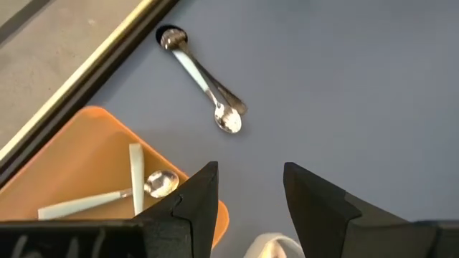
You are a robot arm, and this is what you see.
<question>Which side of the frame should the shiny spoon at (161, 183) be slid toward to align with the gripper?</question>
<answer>right</answer>
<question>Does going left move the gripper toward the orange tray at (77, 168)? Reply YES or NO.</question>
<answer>YES</answer>
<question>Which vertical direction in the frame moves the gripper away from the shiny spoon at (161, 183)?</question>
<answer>up</answer>
